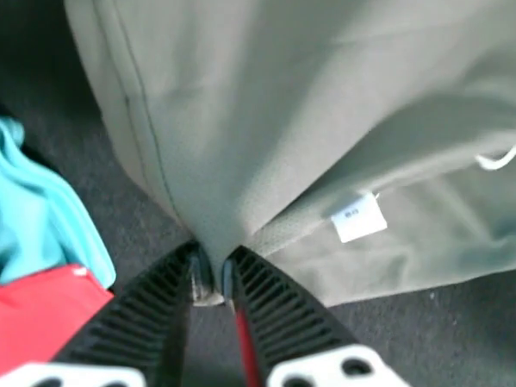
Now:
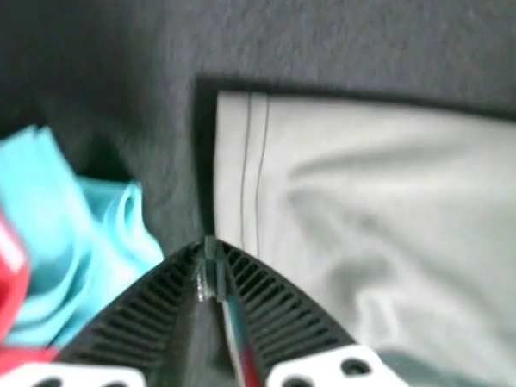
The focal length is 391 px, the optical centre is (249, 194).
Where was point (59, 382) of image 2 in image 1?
on the gripper
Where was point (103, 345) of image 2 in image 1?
on the gripper
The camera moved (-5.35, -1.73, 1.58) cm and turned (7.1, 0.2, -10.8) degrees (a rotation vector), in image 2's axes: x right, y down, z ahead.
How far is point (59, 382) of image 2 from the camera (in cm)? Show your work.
Same point in image 1: it moves with the camera, so can't triangulate
Depth: about 7.1 cm
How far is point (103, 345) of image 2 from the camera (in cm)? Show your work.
Same point in image 1: it moves with the camera, so can't triangulate
Depth: about 8.2 cm
